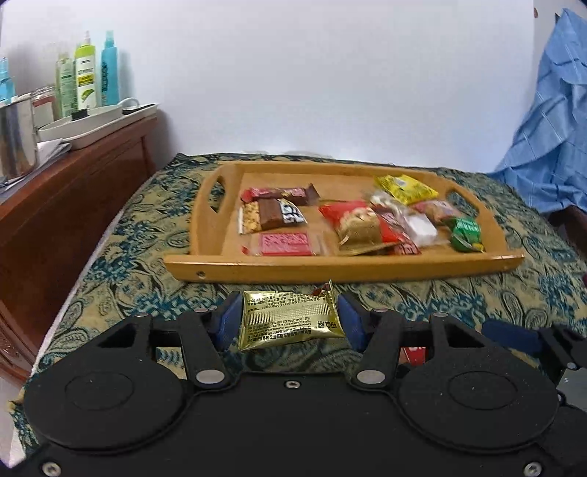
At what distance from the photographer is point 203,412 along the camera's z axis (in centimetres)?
4.7

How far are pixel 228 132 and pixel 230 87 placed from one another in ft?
0.347

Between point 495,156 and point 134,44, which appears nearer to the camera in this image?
point 134,44

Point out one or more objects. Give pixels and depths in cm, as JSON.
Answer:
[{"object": "gold foil snack packet", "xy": [289, 323], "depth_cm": 14.1}, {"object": "wooden tray", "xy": [330, 269], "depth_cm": 21.9}, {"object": "brown wooden dresser", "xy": [66, 191], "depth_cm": 24.2}]

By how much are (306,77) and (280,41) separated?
10.0 cm

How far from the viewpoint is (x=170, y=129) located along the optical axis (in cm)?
56.7

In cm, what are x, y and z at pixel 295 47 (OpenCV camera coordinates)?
(0.5, -39.1, 48.8)

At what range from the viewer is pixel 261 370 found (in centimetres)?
16.4

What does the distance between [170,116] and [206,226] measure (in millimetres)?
444

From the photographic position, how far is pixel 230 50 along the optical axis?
483mm

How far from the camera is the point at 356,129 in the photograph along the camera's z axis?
59.6cm

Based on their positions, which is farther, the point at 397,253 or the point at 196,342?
the point at 397,253

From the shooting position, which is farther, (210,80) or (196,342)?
(210,80)

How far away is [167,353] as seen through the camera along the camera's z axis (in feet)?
0.546

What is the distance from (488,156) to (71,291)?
0.964 meters

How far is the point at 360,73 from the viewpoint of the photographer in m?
0.525

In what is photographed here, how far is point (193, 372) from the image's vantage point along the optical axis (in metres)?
0.061

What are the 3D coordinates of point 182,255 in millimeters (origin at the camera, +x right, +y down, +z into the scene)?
(-92, 20, 213)
